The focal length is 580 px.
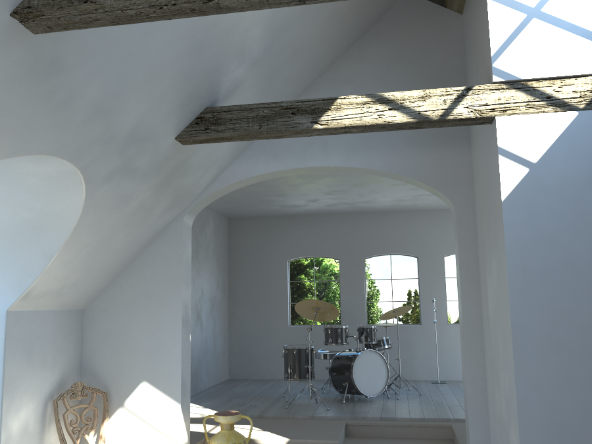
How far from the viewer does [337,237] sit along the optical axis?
1061 centimetres

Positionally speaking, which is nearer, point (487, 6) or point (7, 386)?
point (487, 6)

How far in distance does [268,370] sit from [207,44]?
25.2ft

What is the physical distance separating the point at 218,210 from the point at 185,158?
17.2 feet

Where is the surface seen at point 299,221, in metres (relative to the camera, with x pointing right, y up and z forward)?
(0.07, 0.01, 10.77)

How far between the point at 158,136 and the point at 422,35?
2.79 metres

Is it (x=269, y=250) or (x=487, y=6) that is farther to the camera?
(x=269, y=250)

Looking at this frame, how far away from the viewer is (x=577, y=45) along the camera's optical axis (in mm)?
4037

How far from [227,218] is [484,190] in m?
6.83

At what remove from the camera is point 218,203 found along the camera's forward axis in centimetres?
935

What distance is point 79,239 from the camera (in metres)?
4.57

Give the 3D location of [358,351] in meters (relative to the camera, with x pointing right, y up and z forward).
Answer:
(0.87, -1.79, 8.09)

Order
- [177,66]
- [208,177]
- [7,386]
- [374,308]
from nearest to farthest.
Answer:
1. [177,66]
2. [7,386]
3. [208,177]
4. [374,308]

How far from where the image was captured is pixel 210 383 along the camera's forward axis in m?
9.54

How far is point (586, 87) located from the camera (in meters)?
4.01

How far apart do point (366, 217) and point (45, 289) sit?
22.0 feet

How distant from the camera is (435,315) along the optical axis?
32.4 ft

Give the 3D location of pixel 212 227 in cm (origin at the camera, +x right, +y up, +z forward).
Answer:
(-144, -10, 997)

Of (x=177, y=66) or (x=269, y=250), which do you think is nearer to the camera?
(x=177, y=66)

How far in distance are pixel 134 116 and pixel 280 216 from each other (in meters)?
7.04

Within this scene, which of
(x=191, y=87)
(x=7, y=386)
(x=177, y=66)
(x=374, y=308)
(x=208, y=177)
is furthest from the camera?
(x=374, y=308)

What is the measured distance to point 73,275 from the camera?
497 centimetres

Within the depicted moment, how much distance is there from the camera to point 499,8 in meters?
4.16
